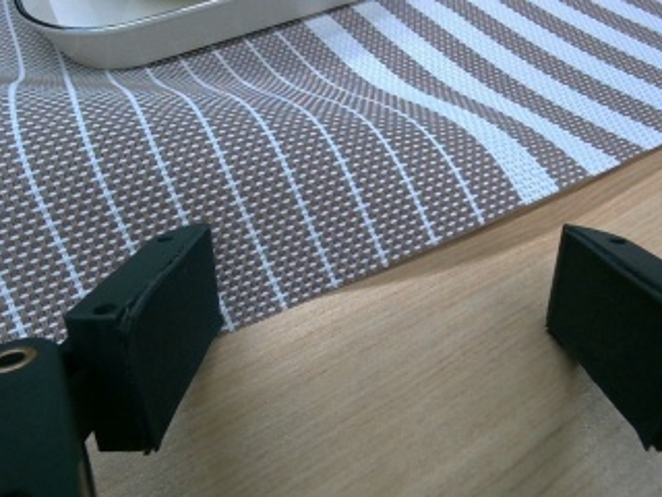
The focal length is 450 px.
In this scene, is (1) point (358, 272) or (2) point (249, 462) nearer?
(2) point (249, 462)

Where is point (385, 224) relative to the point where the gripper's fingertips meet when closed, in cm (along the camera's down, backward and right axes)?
(-0.8, -0.1, -0.1)

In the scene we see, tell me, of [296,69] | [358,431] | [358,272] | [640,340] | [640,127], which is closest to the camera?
[640,340]

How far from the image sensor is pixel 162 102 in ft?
0.391

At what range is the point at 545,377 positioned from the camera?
92mm

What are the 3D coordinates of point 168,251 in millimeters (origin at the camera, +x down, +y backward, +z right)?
(1, -78, -28)

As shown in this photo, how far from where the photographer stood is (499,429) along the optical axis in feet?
0.283

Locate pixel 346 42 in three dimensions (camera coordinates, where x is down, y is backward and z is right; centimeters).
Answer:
(-7.8, -16.9, 0.6)

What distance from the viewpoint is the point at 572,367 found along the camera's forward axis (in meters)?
0.093

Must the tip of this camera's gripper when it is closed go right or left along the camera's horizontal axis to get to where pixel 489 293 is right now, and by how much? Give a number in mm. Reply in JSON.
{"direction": "right", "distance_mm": 23}

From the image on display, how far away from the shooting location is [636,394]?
67 millimetres

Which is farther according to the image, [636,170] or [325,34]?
[325,34]

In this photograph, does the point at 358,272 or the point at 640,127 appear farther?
the point at 640,127

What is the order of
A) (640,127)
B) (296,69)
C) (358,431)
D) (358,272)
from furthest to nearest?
(296,69), (640,127), (358,272), (358,431)

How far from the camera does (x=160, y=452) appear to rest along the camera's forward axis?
0.286ft

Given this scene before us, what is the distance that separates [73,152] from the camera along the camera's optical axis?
0.349 ft

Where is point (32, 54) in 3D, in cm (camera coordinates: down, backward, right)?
(-7.2, -17.1, -11.1)

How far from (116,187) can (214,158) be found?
0.075 ft

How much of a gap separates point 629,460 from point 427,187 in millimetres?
73

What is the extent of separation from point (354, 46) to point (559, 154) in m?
0.085

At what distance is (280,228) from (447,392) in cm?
5.3

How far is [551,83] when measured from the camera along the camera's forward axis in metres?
0.150

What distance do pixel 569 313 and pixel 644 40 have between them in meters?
0.144

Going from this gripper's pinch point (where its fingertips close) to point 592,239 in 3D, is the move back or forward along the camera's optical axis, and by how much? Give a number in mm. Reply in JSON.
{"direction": "back", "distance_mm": 33}

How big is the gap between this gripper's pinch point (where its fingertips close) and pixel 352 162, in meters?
0.026

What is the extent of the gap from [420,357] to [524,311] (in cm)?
2.7

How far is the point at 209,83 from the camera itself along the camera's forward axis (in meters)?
0.155
